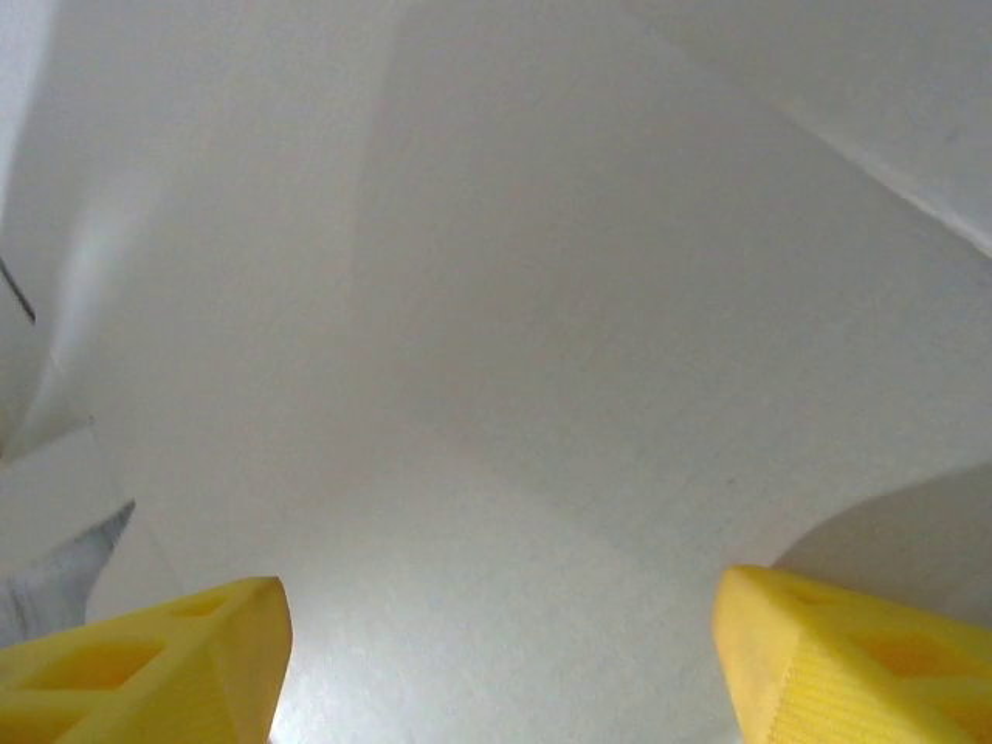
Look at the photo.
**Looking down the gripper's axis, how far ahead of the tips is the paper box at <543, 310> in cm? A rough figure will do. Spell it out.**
four centimetres

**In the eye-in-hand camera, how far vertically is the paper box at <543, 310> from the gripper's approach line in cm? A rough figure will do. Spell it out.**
up by three centimetres

